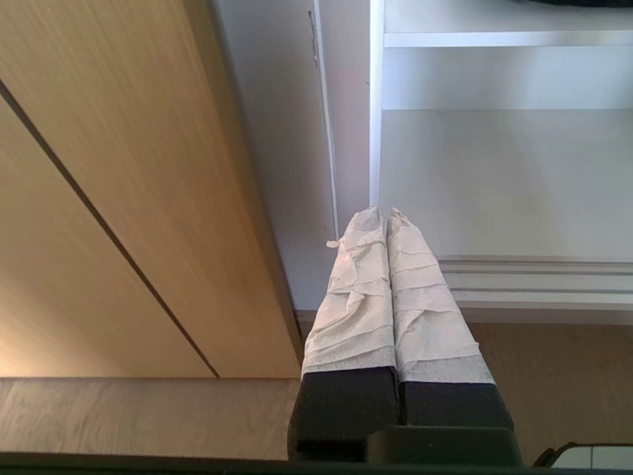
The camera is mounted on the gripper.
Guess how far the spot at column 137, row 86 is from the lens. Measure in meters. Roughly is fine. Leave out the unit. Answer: 0.31
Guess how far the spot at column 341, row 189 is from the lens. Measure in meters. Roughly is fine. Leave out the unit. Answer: 0.54
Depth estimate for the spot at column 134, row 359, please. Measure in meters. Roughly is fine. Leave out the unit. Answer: 0.74
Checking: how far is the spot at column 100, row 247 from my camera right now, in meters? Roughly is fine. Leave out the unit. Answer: 0.48
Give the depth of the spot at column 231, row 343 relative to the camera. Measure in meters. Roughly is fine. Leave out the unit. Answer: 0.67
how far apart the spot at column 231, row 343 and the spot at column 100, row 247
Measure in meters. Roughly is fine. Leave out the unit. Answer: 0.27
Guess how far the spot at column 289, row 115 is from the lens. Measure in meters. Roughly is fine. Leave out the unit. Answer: 0.46
